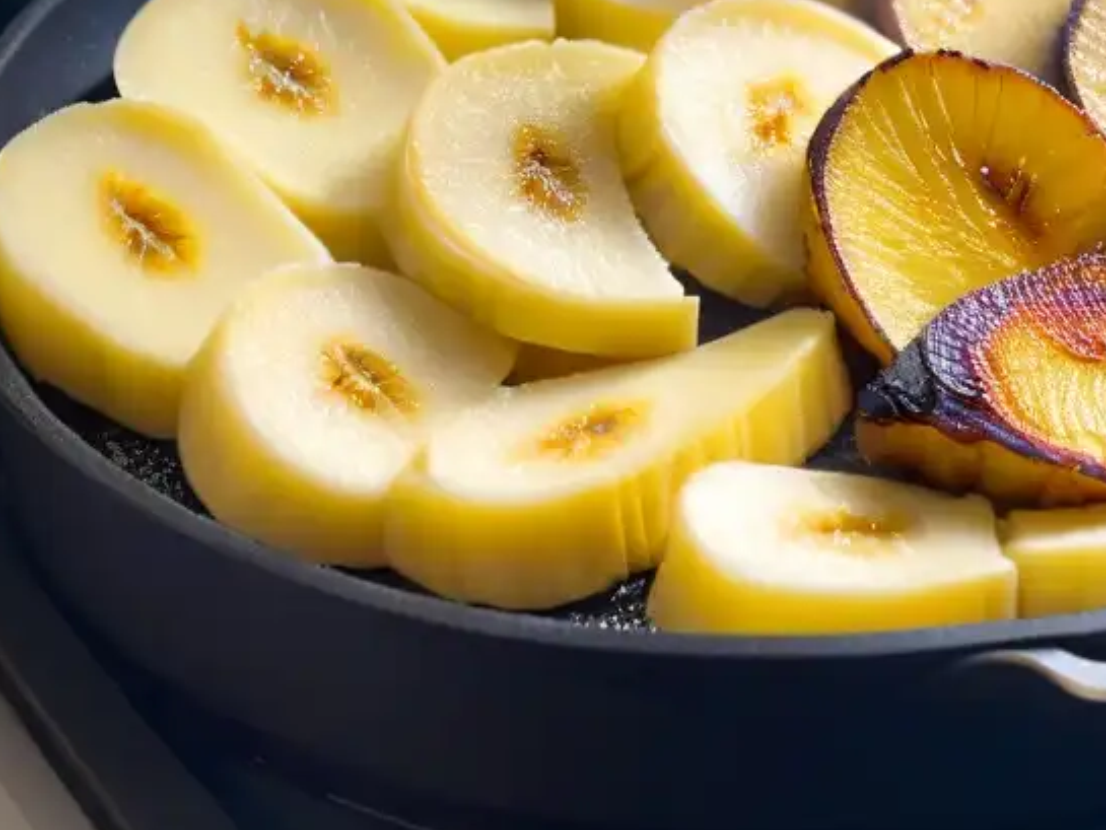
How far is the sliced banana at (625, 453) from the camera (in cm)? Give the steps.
Edges: (384, 540), (849, 409)
Physical size: about 6.9 cm
Apparent size = sqrt((849 - 384)^2 + (540 - 409)^2) = 483 px
Focal length: about 5010 px
Distance = focal length * physical size / apparent size = 5010 * 6.9 / 483 = 71.6 cm
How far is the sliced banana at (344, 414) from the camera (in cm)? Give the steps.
Edges: (406, 280), (246, 534)
Physical size: about 4.3 cm
Apparent size = sqrt((406 - 246)^2 + (534 - 280)^2) = 300 px
Distance = focal length * physical size / apparent size = 5010 * 4.3 / 300 = 71.8 cm
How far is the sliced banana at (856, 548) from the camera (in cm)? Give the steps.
Edges: (658, 566), (1016, 569)
Physical size: about 5.0 cm
Apparent size = sqrt((1016 - 658)^2 + (569 - 566)^2) = 358 px
Distance = focal length * physical size / apparent size = 5010 * 5.0 / 358 = 70.0 cm
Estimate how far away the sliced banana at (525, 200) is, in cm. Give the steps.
Edges: (555, 40), (555, 350)
Physical size: about 4.6 cm
Apparent size = 350 - 40 = 310 px
Distance = focal length * physical size / apparent size = 5010 * 4.6 / 310 = 74.3 cm
